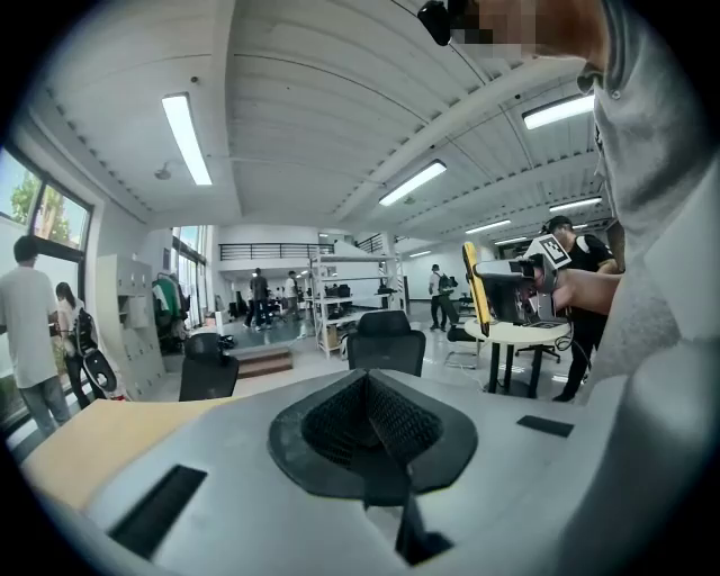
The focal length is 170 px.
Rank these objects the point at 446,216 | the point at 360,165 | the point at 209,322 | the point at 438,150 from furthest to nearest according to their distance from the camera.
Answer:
the point at 209,322
the point at 446,216
the point at 360,165
the point at 438,150

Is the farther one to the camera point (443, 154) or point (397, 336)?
point (443, 154)

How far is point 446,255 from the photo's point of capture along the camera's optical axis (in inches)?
186.95

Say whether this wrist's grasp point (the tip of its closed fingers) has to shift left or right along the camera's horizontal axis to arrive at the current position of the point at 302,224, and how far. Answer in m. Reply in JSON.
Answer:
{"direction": "left", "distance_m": 1.200}

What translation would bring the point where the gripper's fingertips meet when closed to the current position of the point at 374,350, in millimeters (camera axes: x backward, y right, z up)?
(-896, 51, -313)

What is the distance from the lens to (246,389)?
1.72 meters

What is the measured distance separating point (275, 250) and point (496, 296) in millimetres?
6123

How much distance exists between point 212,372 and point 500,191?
4327mm

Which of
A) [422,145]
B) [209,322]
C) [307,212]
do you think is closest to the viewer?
[422,145]

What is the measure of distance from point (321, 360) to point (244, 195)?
2856 millimetres

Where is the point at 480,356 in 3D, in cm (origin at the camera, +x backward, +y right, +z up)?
(-207.9, 165.7, -94.0)

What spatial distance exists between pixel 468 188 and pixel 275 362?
168.92 inches

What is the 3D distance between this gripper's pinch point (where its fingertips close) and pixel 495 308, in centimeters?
25.8

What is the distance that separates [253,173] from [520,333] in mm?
3173

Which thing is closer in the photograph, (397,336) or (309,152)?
(397,336)

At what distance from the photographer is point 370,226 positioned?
12.492 feet

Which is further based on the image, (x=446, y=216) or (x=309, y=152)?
(x=446, y=216)

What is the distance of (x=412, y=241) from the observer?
4.99 meters

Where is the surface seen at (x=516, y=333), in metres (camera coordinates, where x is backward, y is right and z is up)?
(-0.969, 1.092, -0.312)

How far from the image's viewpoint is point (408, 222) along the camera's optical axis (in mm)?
3973

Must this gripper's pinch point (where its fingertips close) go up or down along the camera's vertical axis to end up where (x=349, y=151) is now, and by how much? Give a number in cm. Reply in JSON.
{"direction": "up", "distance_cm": 164.4}

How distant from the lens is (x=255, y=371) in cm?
208.7

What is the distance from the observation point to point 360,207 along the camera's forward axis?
309.1 centimetres

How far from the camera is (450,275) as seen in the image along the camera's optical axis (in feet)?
15.64

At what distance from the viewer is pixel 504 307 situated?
24.1 centimetres

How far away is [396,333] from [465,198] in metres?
3.16

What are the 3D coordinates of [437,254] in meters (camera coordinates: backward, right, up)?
(-4.860, 2.180, 1.062)
